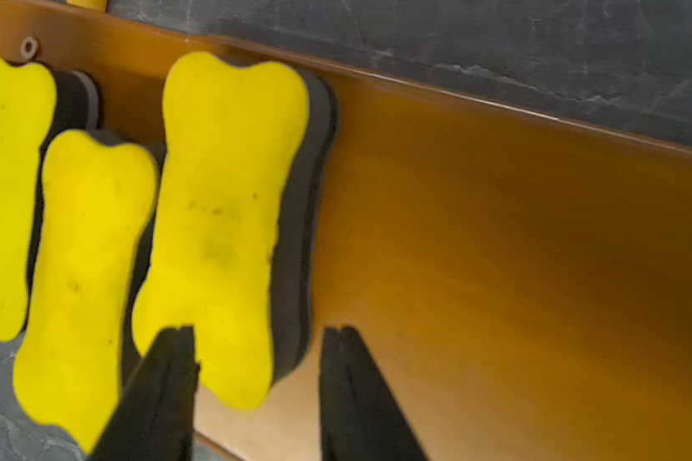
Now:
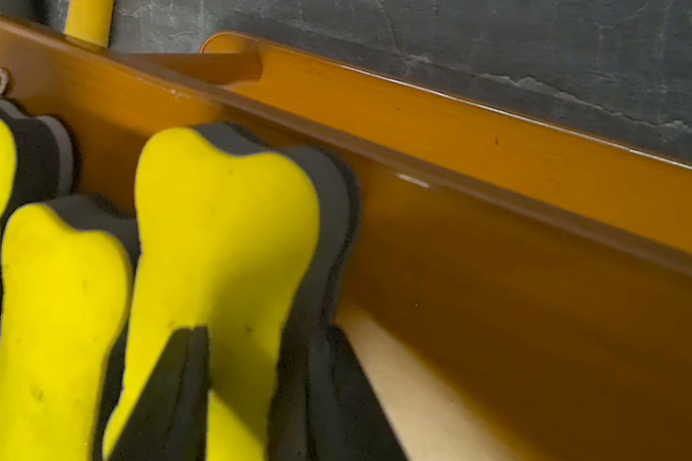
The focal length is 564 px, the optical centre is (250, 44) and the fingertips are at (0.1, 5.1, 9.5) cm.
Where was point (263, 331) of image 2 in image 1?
[267, 196]
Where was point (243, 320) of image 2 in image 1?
[251, 189]
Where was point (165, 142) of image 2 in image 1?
[187, 62]
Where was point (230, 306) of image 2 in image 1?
[240, 182]
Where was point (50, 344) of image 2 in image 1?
[86, 241]
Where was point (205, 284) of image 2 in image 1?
[220, 169]
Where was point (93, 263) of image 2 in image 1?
[125, 167]
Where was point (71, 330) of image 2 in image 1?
[106, 225]
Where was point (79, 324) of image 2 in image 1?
[113, 219]
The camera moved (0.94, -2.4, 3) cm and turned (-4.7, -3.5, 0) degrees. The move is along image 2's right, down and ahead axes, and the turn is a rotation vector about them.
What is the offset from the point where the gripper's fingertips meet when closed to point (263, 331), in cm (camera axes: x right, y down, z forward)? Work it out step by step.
Match in image 1: (267, 196)
Lens distortion: small
Without the rotation = (267, 196) rotated by (4.7, 3.5, 0) degrees = (301, 148)
Disparity in y = 148 - 331 = -183 px
Pixels from centre = 148 - 44 = 104 px
Depth = (focal length * move down - pixels from centre * move ahead) / disparity = (564 * (-2.4) - 104 * 3) / (-183) = (-1353.6 - 312) / (-183) = -1665.6 / (-183) = 9.1 cm
Right of the camera ~ 0.2 cm
Down from the camera ~ 4.3 cm
From the fingertips = (right, down, depth) - fingertips = (0.2, 4.3, 9.1) - (0.1, 5.1, 9.5) = (0.1, -0.8, -0.4) cm
Between the fingers? yes
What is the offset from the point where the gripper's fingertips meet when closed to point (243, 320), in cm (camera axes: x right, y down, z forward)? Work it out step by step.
Match in image 1: (251, 189)
Lens distortion: small
Without the rotation = (251, 189) rotated by (4.7, 3.5, 0) degrees = (285, 141)
Disparity in y = 141 - 320 = -179 px
Pixels from centre = 141 - 44 = 97 px
Depth = (focal length * move down - pixels from centre * move ahead) / disparity = (564 * (-2.4) - 97 * 3) / (-179) = (-1353.6 - 291) / (-179) = -1644.6 / (-179) = 9.2 cm
Right of the camera ~ -0.1 cm
Down from the camera ~ 4.2 cm
From the fingertips = (right, down, depth) - fingertips = (-0.1, 4.2, 9.2) - (0.1, 5.1, 9.5) = (-0.2, -0.9, -0.3) cm
Between the fingers? yes
